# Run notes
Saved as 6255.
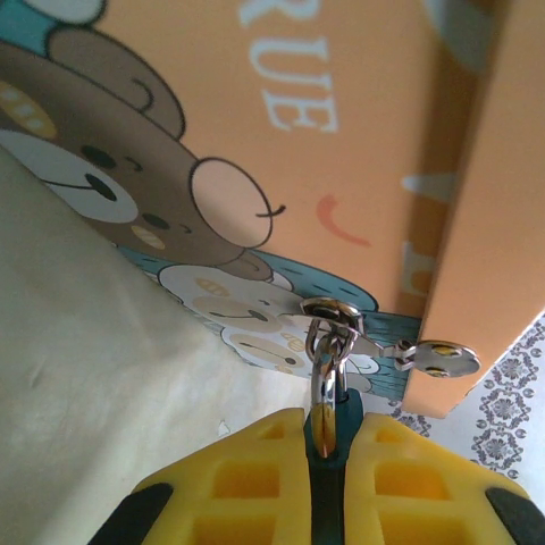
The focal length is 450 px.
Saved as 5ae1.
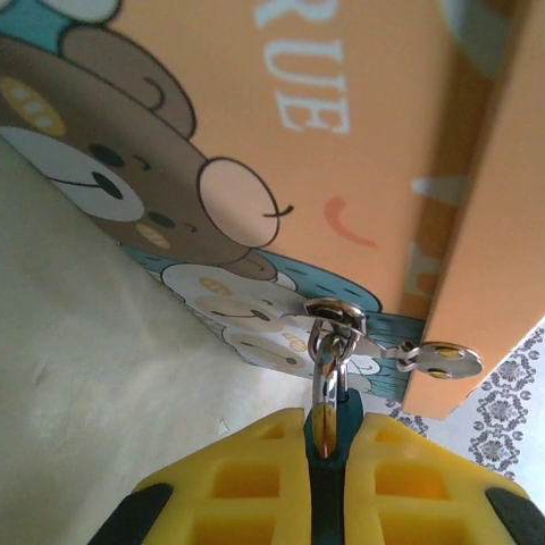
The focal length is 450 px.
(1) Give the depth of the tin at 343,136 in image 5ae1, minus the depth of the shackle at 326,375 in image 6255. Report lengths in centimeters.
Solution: -3.6 cm.
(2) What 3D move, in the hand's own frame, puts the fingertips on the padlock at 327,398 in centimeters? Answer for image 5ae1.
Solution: 0.0 cm left, then 1.7 cm up, then 0.6 cm back.
